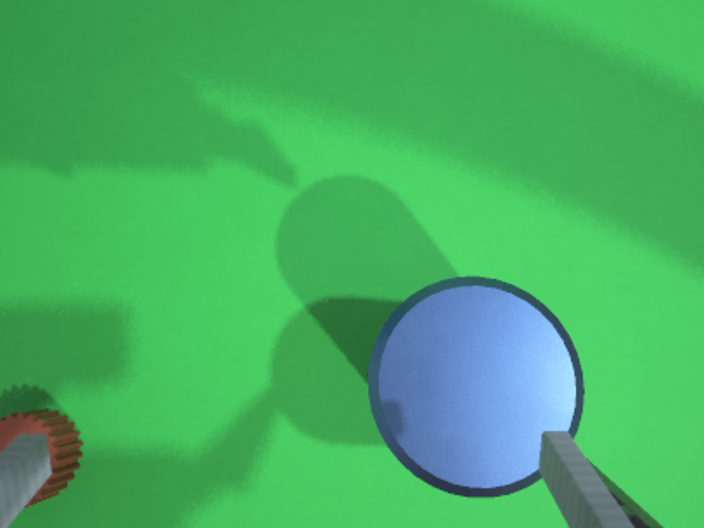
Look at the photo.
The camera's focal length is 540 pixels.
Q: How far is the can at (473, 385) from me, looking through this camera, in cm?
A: 18
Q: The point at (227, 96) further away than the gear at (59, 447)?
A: yep
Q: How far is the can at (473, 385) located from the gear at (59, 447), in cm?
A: 22
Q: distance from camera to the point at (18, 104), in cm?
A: 34
